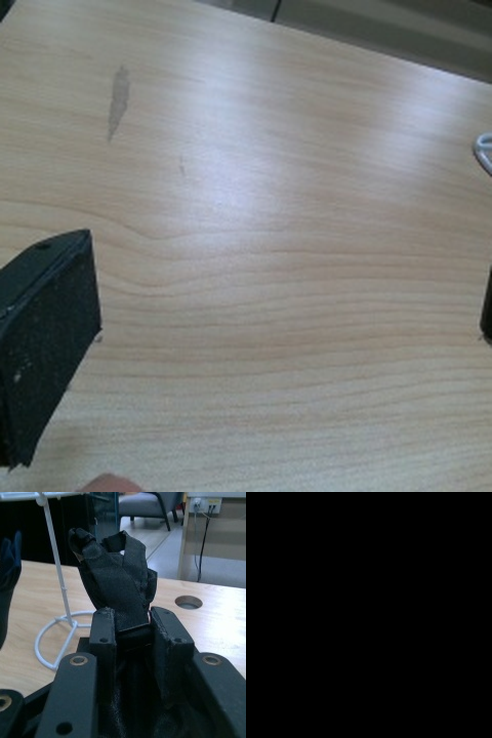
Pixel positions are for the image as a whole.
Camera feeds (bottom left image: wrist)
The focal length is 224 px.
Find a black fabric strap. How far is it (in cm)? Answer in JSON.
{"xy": [115, 577], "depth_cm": 11.6}
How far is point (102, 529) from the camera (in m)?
1.654
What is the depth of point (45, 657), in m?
0.314
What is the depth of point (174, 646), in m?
0.074
